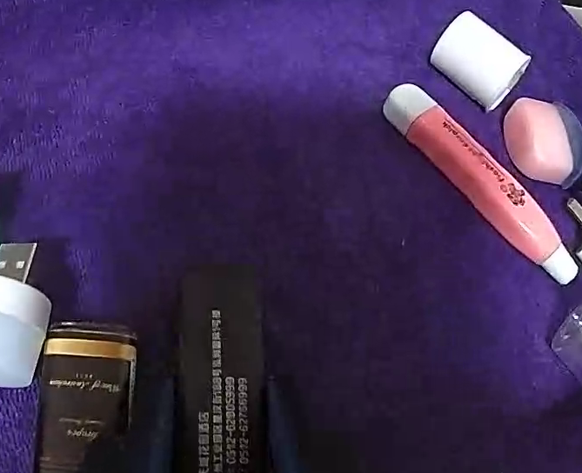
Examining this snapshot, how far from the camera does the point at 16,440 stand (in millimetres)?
108

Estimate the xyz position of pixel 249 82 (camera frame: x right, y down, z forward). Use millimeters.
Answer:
(-14, -53, 178)

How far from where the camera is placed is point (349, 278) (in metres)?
0.151

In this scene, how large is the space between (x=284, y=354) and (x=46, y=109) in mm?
106

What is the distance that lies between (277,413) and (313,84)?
0.121 meters

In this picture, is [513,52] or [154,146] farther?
[513,52]

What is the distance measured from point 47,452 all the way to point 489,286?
13.5cm

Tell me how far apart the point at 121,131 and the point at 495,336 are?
0.431ft

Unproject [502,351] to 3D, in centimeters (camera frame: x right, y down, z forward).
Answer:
(6.5, 3.4, 15.2)

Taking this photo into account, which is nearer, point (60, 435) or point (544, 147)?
point (60, 435)

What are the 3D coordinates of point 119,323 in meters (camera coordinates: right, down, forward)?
(-0.043, 0.022, 0.129)

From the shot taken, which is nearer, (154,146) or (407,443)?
(407,443)

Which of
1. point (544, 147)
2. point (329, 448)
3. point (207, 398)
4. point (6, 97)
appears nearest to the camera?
point (329, 448)

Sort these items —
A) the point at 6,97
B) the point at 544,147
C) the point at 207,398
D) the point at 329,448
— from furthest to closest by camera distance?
the point at 544,147 → the point at 6,97 → the point at 207,398 → the point at 329,448

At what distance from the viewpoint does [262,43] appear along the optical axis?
188 mm

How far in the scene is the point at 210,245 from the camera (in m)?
0.145

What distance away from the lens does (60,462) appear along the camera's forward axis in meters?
0.101

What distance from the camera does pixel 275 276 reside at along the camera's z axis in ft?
0.479

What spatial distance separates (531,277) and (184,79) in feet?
0.441

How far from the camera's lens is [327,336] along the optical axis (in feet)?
0.464

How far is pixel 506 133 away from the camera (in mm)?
192

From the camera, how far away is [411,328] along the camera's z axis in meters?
0.148

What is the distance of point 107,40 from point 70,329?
10.3 centimetres
